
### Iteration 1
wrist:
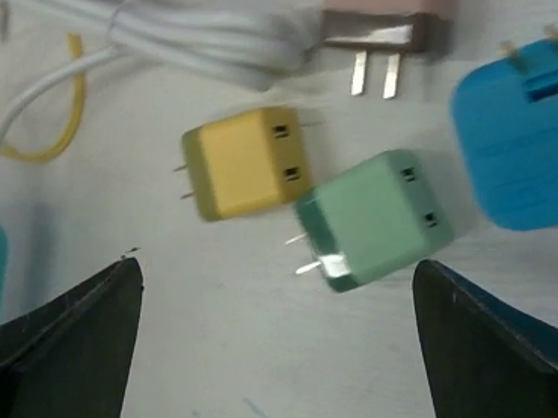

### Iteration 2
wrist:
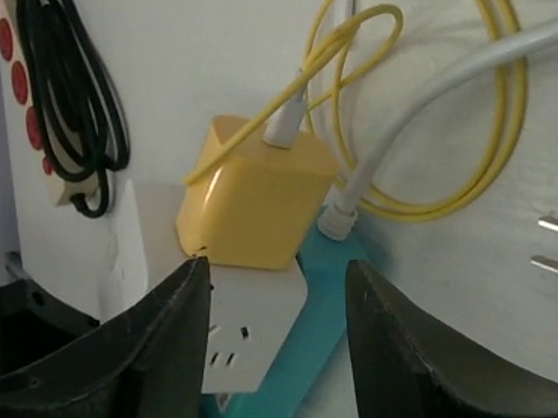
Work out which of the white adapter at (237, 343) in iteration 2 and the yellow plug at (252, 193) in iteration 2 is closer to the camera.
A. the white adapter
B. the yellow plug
B

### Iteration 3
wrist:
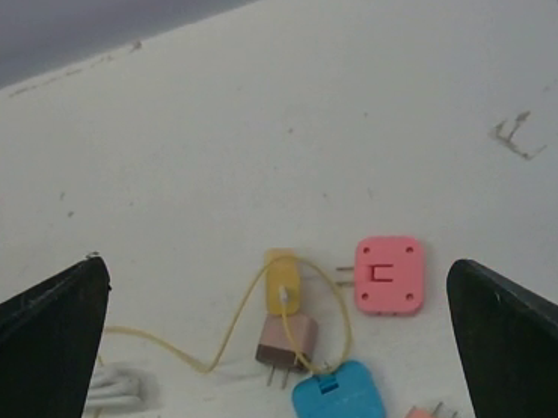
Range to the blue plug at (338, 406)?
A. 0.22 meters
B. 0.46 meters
B

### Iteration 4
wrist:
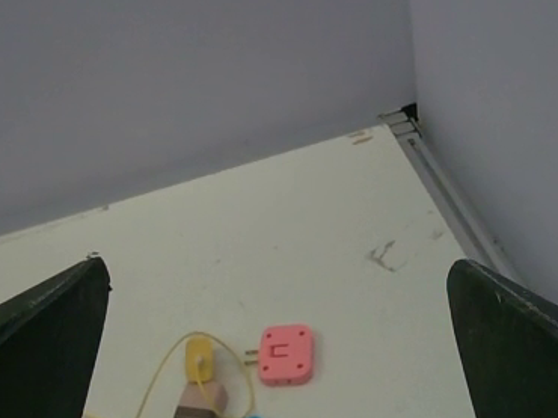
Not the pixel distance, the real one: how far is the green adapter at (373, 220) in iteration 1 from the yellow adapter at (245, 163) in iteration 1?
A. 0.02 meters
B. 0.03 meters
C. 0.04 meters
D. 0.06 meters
D
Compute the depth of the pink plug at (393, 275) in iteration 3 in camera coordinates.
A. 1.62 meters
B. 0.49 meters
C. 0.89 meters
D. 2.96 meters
B
